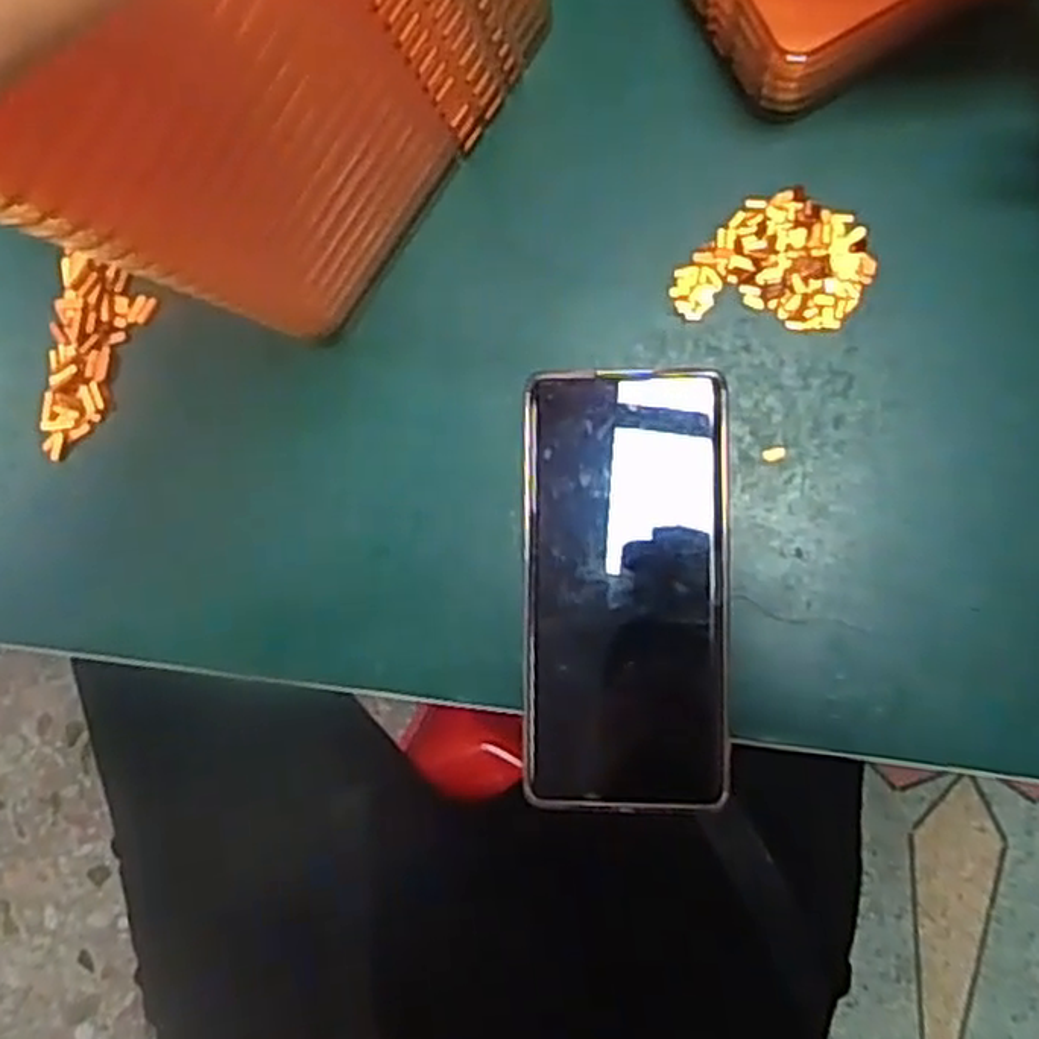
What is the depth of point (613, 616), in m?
0.381
